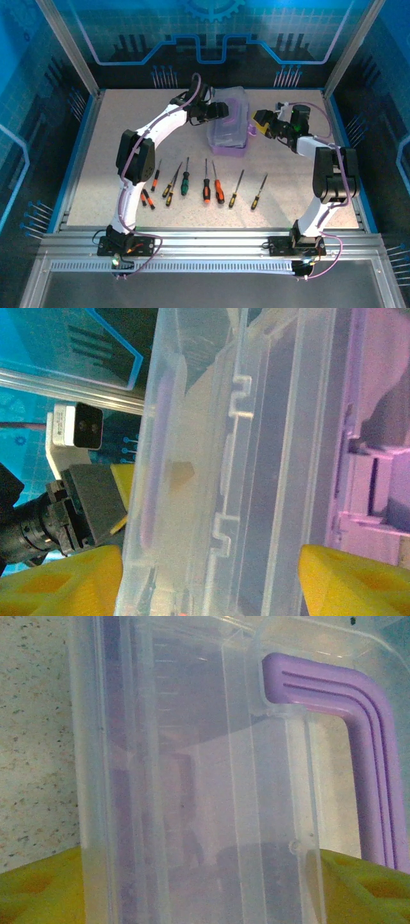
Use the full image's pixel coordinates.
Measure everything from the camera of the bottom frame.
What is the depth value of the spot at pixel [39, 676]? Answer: The depth of the spot at pixel [39, 676] is 6.8 inches.
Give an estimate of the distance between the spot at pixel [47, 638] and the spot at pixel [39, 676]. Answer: A straight line from the spot at pixel [47, 638] to the spot at pixel [39, 676] would be 1.2 inches long.
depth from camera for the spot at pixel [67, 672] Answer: The spot at pixel [67, 672] is at a depth of 7.2 inches.
